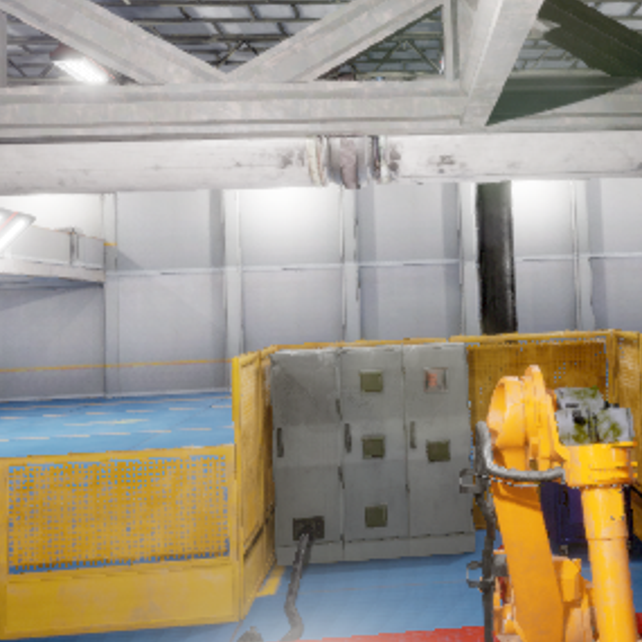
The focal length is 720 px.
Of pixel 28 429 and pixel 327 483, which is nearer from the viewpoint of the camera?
pixel 327 483

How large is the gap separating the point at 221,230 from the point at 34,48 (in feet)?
27.1

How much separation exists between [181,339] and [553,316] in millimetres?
12536

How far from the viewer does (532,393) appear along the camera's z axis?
2961 mm

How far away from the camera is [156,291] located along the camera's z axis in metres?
25.5

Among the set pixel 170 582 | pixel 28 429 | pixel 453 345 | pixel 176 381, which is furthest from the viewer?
pixel 176 381

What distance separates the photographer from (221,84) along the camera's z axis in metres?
3.00

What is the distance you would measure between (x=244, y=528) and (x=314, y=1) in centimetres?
1198

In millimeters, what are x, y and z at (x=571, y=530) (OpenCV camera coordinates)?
(2583, 2128, 7177)

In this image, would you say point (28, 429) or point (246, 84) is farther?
point (28, 429)

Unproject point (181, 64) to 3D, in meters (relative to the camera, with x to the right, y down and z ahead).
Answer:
(-0.54, -1.07, 3.06)

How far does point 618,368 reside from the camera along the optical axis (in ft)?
26.4

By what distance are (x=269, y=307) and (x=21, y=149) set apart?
2180 cm

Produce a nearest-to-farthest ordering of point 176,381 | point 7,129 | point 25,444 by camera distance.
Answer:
point 7,129 < point 25,444 < point 176,381

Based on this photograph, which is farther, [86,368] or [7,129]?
[86,368]

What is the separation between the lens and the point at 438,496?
7690 millimetres

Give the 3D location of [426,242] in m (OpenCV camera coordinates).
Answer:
(3.76, -2.76, 24.37)

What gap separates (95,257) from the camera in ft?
81.7

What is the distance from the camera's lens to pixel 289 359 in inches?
308

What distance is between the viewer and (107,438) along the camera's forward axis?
56.7 ft

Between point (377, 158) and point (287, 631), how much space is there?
4601 mm

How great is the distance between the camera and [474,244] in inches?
944

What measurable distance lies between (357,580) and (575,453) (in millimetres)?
5039
